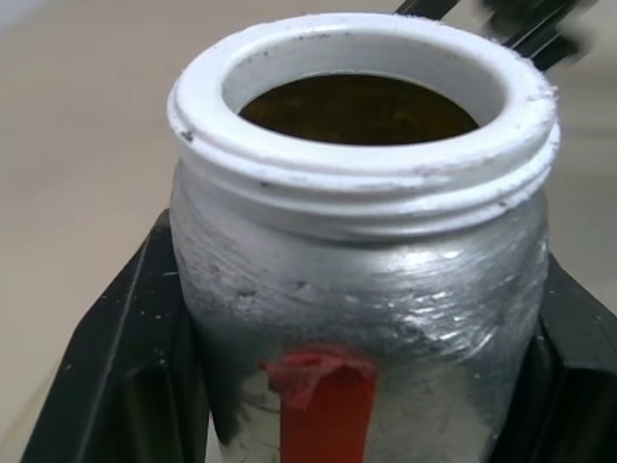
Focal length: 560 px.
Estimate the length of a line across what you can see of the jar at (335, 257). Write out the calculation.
True size: about 4.1 cm
Edge pixels: (178, 262), (547, 252)
Apparent size = sqrt((547 - 178)^2 + (262 - 252)^2) = 369 px
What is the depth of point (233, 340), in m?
0.060
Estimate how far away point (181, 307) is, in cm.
6.5
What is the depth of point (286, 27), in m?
0.069
